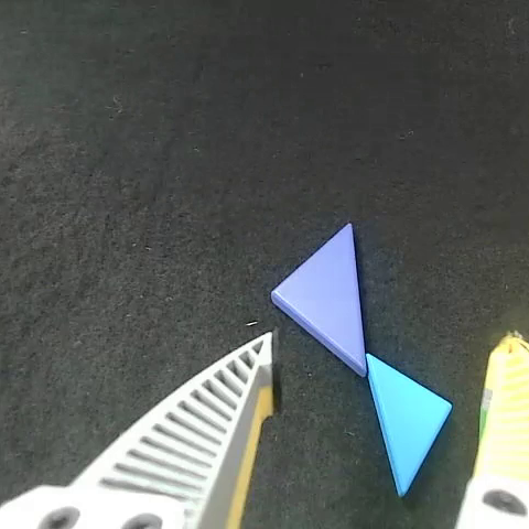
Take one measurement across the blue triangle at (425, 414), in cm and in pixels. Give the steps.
Physical size ≈ 2.5 cm
Edge pixels: (381, 426), (451, 408)
Size in pixels = √((451 − 381)² + (426 − 408)²) = 72 px
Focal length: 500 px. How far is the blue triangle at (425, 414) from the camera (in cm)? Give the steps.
Depth = focal length × physical size ÷ size in pixels = 500 × 2.5 ÷ 72 = 17.4 cm
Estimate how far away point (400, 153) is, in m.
0.242
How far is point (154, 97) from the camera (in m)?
0.265
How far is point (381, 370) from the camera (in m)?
0.181
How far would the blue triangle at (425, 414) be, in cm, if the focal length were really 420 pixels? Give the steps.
Depth = focal length × physical size ÷ size in pixels = 420 × 2.5 ÷ 72 = 14.6 cm
